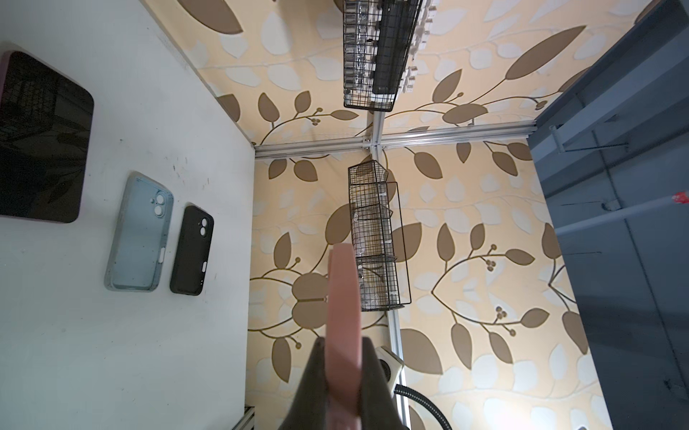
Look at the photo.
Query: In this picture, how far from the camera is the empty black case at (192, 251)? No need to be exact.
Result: 18 in.
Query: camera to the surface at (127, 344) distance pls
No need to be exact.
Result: 13 in.
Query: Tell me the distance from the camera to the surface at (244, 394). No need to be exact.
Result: 24 in.
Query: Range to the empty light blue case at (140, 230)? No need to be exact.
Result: 14 in.
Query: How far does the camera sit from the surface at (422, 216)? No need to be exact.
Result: 30 in.
